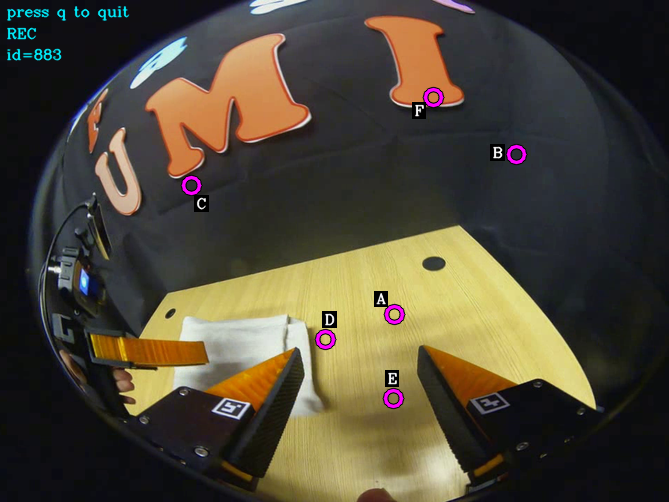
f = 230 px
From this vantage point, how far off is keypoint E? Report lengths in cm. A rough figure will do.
About 24 centimetres.
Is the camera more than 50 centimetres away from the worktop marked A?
No.
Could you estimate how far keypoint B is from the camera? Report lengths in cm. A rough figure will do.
About 35 centimetres.
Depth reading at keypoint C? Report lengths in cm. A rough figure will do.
About 44 centimetres.
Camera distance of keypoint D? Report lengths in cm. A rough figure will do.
About 38 centimetres.
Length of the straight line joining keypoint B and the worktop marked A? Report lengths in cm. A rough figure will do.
About 51 centimetres.
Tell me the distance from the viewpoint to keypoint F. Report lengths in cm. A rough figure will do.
About 31 centimetres.
